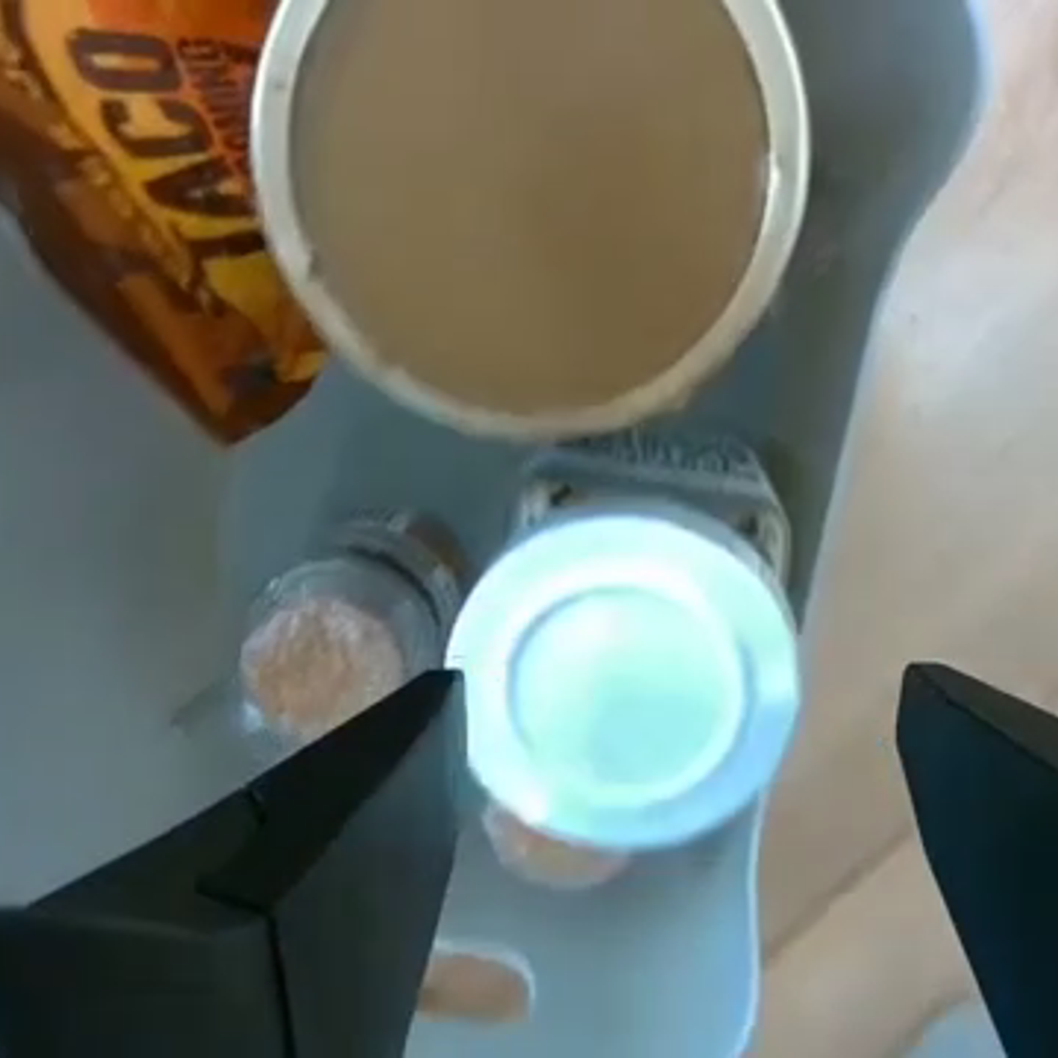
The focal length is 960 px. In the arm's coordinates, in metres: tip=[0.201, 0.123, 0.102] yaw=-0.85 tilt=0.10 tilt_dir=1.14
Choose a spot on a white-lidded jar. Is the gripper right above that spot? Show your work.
White-lidded jar: at (618, 683)
Where the gripper would land: (686, 671)
Error right in the picture ≈ -0.008 m
Error up in the picture ≈ -0.002 m
Picture right, in the arm's axes = (cos(yaw), sin(yaw)) = (cos(-0.85), sin(-0.85)) = (0.660, -0.751)
Picture up, in the arm's axes = (-sin(yaw), cos(yaw)) = (0.751, 0.660)
Move = error right × picture right + error up × picture up = -0.008 × (0.660, -0.751) + (-0.002) × (0.751, 0.660) = (-0.007, 0.005) m
Target = tip + move = (0.201, 0.123) + (-0.007, 0.005) = (0.194, 0.128) m
Length of the move = √((-0.007)² + 0.005²) = 0.009 m
Lined up (within 0.02 m)? 0.009 < 0.02, so yes
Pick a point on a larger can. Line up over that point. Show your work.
Larger can: at (530, 192)
Where the gripper would land: (686, 671)
Error right in the picture ≈ -0.017 m
Error up in the picture ≈ 0.056 m
Picture right, in the arm's axes = (cos(yaw), sin(yaw)) = (cos(-0.85), sin(-0.85)) = (0.660, -0.751)
Picture up, in the arm's axes = (-sin(yaw), cos(yaw)) = (0.751, 0.660)
Move = error right × picture right + error up × picture up = -0.017 × (0.660, -0.751) + 0.056 × (0.751, 0.660) = (0.031, 0.050) m
Target = tip + move = (0.201, 0.123) + (0.031, 0.050) = (0.232, 0.173) m
Length of the move = √(0.031² + 0.050²) = 0.059 m
Lined up already (within 0.02 m)? 0.059 ≥ 0.02, so no
